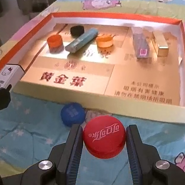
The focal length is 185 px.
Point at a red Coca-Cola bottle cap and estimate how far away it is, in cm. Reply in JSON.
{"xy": [104, 136], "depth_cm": 11.8}
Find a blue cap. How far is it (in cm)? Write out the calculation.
Position in the image: (73, 114)
Edges: (60, 116), (85, 111)
Span in the image = √((85 - 60)² + (116 - 111)²) = 25 px
Actual span ≈ 3.1 cm
Depth = focal length · actual span / span in the image = 185 · 3.1 / 25 = 22.9 cm
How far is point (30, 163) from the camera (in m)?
0.18
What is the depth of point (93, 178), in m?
0.17
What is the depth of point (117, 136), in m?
0.12
